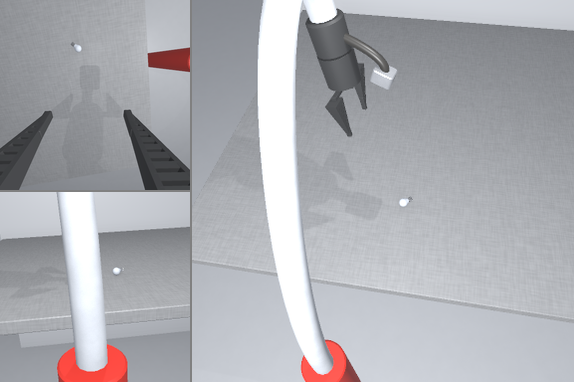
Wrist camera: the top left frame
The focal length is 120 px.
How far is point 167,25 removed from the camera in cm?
109.2

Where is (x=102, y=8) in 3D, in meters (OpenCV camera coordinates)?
(0.022, -0.270, 0.361)

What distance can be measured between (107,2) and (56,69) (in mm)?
266

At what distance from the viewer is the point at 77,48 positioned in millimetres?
373

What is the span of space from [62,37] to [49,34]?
1.56 inches

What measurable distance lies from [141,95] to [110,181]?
5.676ft

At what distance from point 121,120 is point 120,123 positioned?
1.2cm

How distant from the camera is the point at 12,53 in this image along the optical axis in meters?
0.399

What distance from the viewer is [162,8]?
105.4cm

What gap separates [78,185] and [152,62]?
1.892 meters

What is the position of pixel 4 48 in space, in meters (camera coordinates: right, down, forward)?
(-0.295, -0.155, 0.394)

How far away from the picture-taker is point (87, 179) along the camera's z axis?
5.392 ft

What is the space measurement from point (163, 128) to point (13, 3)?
1.673m

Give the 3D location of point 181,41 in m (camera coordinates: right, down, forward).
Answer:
(0.872, -0.538, 1.133)

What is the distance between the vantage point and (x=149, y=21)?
3.557 ft

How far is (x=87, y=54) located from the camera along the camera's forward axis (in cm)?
40.0

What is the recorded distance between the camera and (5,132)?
19.08 inches

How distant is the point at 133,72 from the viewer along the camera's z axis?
0.418m
